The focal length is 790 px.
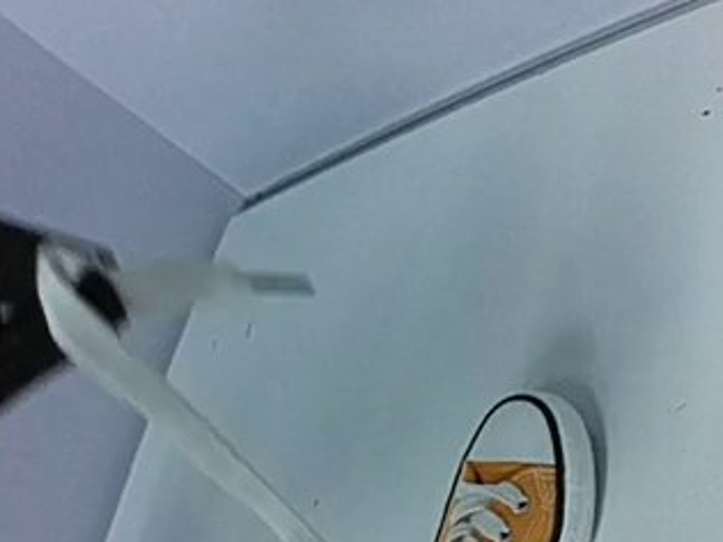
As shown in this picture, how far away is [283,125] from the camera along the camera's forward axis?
0.889 meters

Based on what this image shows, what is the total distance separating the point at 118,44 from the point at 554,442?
0.688m

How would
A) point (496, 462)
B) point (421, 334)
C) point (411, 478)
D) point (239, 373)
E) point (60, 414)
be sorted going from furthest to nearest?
1. point (60, 414)
2. point (239, 373)
3. point (421, 334)
4. point (411, 478)
5. point (496, 462)

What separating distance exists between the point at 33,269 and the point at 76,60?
833 mm

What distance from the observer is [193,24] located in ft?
2.587

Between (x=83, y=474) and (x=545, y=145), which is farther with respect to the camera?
(x=83, y=474)

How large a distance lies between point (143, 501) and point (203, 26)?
0.485 m

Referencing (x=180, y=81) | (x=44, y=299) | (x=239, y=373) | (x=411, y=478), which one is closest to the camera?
(x=44, y=299)

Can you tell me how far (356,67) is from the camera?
30.56 inches

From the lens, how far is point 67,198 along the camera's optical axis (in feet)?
2.835

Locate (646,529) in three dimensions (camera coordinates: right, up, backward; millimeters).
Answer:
(137, -125, -351)

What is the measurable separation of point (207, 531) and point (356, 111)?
1.482 feet

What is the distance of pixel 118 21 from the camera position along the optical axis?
810mm

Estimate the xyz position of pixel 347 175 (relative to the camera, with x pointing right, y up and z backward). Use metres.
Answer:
(-0.014, 0.097, -0.802)

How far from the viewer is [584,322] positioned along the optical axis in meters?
0.457

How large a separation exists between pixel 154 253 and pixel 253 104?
0.214 meters

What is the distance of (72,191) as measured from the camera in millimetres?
872

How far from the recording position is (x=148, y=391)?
14.7 centimetres

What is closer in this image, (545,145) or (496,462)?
(496,462)

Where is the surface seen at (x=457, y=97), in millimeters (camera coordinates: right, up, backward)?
(92, 169, -753)

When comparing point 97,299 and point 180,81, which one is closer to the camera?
point 97,299

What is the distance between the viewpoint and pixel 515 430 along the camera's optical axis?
393 mm

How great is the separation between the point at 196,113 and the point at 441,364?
0.521 meters
